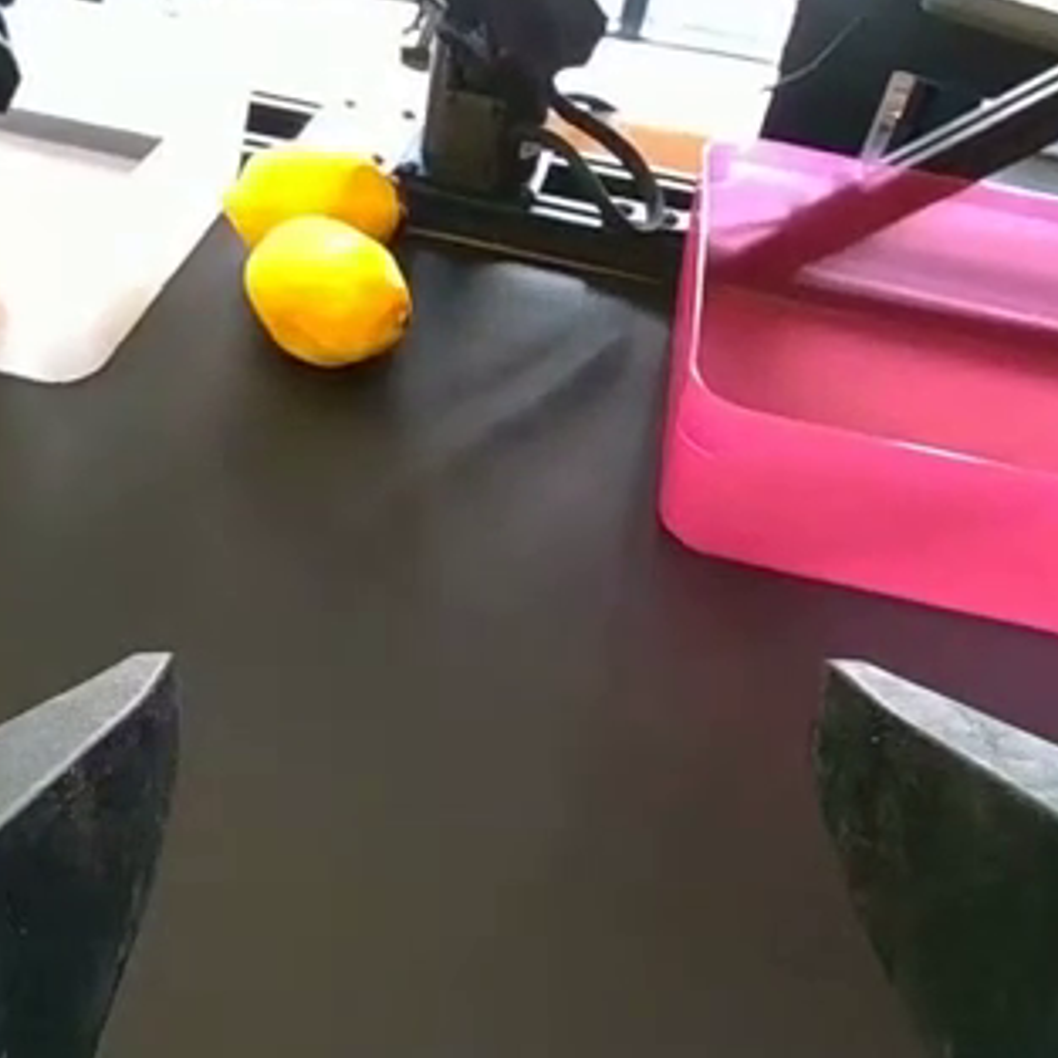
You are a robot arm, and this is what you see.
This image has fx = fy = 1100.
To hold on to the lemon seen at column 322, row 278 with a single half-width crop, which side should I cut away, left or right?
right
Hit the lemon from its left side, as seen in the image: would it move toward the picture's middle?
yes
